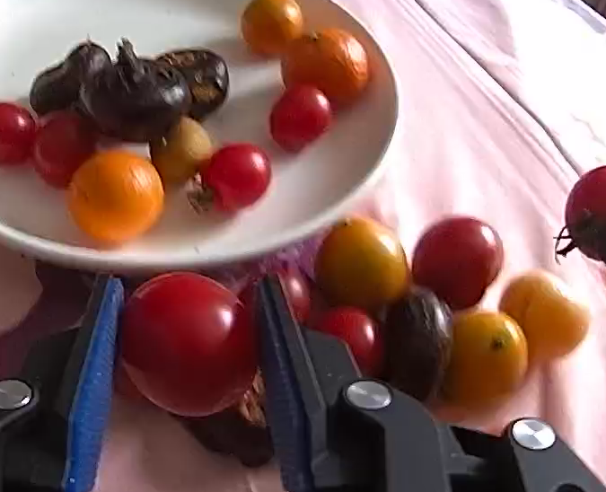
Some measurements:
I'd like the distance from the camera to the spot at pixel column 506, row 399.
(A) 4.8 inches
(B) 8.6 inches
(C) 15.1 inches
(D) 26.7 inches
(B)

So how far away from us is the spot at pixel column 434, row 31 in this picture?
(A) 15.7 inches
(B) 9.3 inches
(A)

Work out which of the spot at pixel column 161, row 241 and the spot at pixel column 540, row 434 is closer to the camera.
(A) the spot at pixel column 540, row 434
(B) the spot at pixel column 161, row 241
(A)

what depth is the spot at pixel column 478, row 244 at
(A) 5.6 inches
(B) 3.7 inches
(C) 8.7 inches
(C)

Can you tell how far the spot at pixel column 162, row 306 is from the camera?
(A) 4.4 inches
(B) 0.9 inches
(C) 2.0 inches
(A)

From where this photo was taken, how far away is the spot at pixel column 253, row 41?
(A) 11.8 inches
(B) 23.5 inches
(A)

